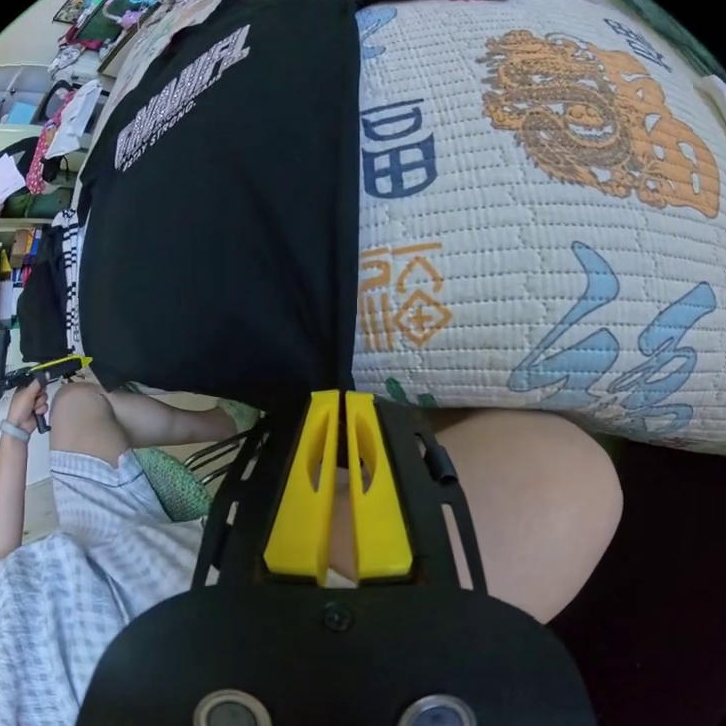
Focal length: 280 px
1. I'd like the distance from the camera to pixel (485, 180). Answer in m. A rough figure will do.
0.14
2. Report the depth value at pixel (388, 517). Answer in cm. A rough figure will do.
7
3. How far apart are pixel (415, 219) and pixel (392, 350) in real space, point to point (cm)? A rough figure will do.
9
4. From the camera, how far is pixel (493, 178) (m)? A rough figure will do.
0.14
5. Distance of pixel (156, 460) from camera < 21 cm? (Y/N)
N
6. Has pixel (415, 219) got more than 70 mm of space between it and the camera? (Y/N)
Y
